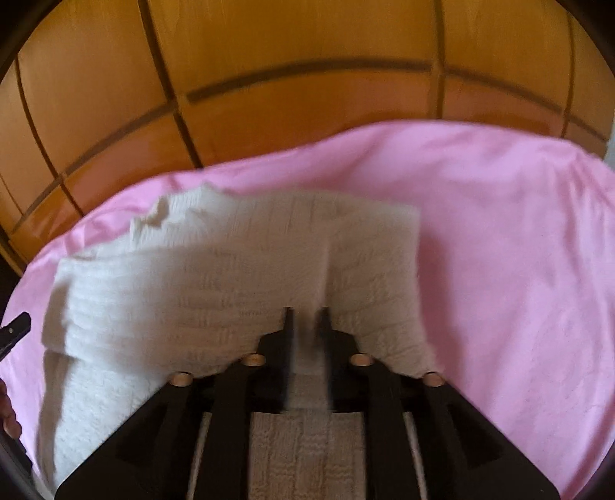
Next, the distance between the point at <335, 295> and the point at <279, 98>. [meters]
Approx. 0.264 m.
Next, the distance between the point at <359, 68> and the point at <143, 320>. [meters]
Approx. 0.352 m.
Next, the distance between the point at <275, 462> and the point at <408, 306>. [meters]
Approx. 0.116 m.
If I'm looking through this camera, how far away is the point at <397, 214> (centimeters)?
Approx. 16.4 cm.
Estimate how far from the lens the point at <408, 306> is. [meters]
Approx. 0.123 m.
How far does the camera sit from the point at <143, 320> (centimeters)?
Approx. 14.8 cm.
